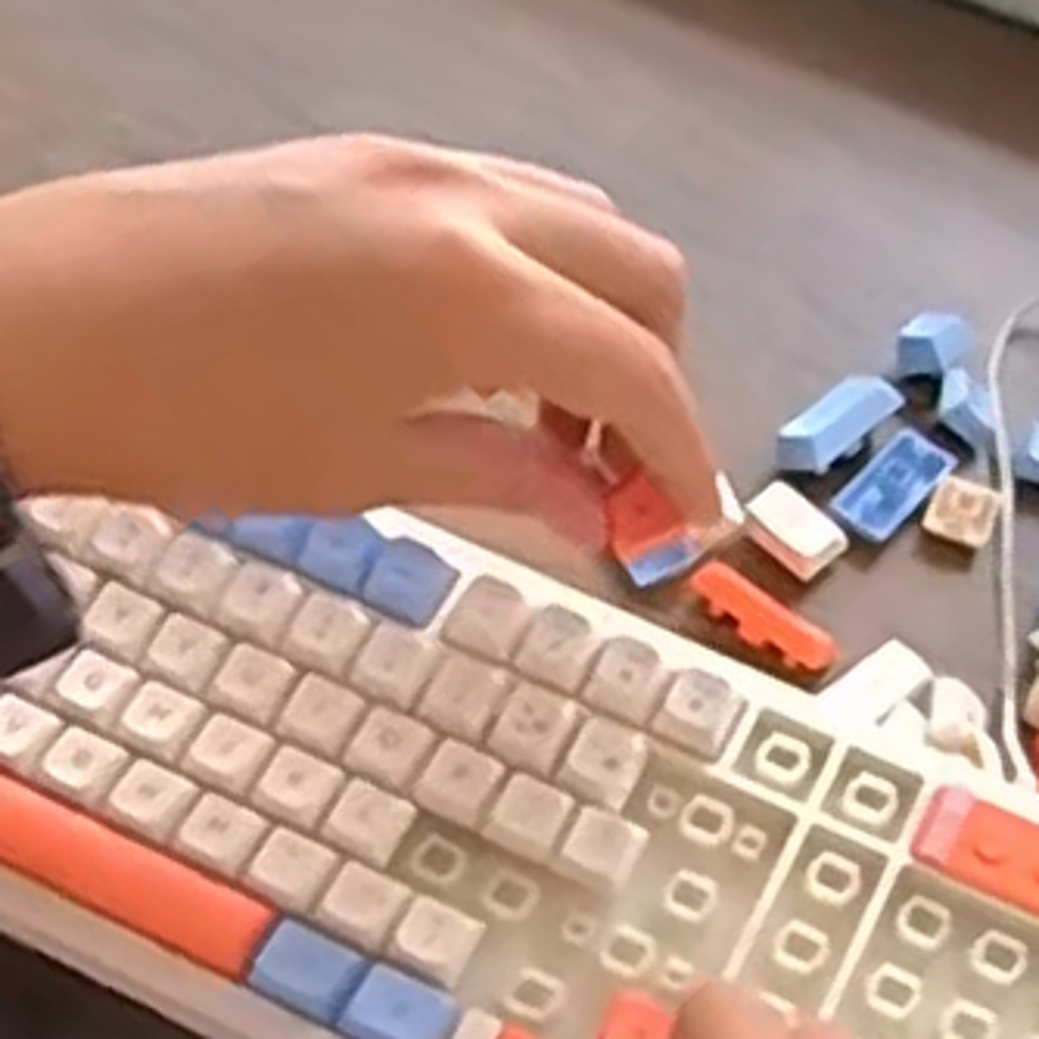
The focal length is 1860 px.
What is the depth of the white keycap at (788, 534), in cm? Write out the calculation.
Endpoints: (751, 497), (834, 569)
Physical span ≈ 3.0 cm
Span in the image = √((834 - 751)² + (569 - 497)²) = 110 px
Distance = focal length · physical span / span in the image = 1860 · 3.0 / 110 = 50.7 cm
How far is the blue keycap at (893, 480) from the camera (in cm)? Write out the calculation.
Endpoints: (937, 443), (846, 538)
Physical span ≈ 3.7 cm
Span in the image = √((937 - 846)² + (538 - 443)²) = 132 px
Distance = focal length · physical span / span in the image = 1860 · 3.7 / 132 = 52.1 cm
